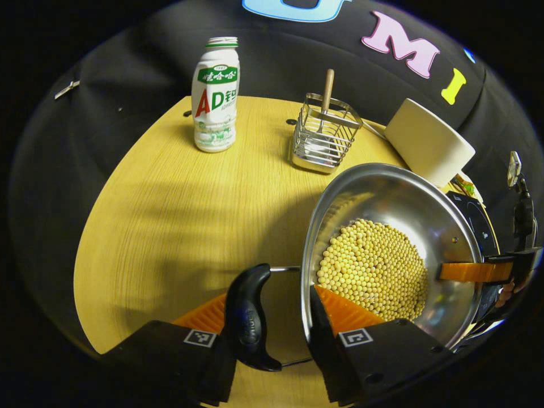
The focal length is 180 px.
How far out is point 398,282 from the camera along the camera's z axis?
0.518 ft

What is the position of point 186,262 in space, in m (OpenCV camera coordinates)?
(-0.082, 0.062, 0.151)

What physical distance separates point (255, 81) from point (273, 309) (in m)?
0.60

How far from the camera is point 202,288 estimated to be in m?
0.14

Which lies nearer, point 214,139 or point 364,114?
point 214,139

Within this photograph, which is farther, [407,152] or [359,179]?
[407,152]

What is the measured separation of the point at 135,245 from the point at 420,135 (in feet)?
1.82

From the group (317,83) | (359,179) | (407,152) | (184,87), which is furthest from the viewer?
(317,83)

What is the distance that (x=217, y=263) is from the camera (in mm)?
157

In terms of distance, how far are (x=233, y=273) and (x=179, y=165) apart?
0.18 meters

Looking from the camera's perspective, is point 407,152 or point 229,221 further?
point 407,152

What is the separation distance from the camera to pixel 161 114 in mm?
442

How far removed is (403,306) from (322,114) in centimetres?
27.8

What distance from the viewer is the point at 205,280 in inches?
5.70

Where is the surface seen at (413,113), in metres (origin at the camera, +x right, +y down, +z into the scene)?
(0.343, -0.258, 0.287)

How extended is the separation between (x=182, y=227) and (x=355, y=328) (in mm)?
179

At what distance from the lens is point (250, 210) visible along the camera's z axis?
201 millimetres

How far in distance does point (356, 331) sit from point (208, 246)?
15.0cm

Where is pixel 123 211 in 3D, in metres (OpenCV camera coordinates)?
(-0.179, 0.009, 0.164)

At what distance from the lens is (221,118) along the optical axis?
211 mm

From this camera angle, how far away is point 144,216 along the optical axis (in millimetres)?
168

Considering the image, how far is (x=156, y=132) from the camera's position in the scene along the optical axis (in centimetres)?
26.6

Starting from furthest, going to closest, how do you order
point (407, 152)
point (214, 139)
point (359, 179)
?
point (407, 152) > point (214, 139) > point (359, 179)
